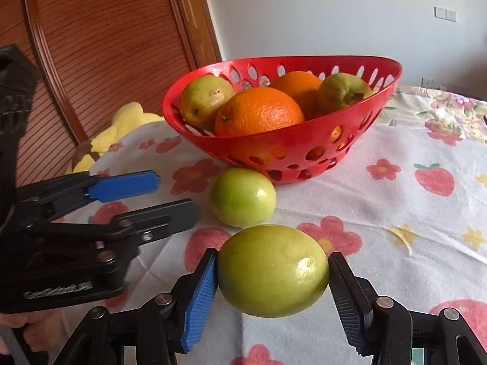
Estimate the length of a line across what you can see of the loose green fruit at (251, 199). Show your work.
Actual size ~ 5.4 cm
Endpoints: (209, 192), (275, 204)
Size in pixels = sqrt((275 - 209)**2 + (204 - 192)**2) = 67 px
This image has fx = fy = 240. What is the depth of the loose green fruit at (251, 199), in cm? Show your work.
Depth = focal length * actual size / size in pixels = 240 * 5.4 / 67 = 19.3 cm
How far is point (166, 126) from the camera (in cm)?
41.4
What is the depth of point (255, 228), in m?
0.115
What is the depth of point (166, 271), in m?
0.184
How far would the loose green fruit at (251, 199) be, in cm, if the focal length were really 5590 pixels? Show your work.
Depth = focal length * actual size / size in pixels = 5590 * 5.4 / 67 = 450.5 cm
